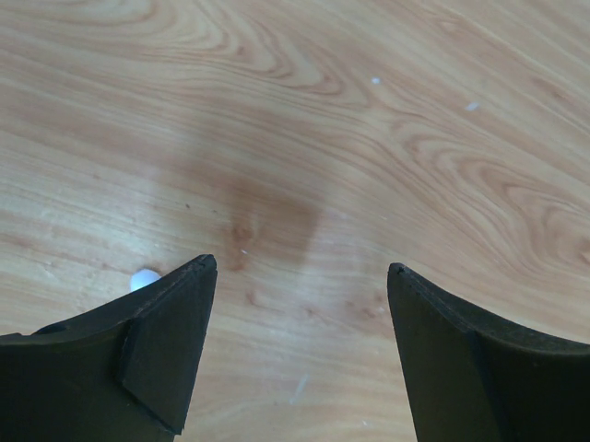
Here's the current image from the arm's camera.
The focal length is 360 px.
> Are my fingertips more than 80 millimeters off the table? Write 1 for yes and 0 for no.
0.
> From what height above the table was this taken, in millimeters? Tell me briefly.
The camera is at 194 millimeters.
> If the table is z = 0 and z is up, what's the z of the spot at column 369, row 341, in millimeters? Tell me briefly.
Its height is 0 millimeters.
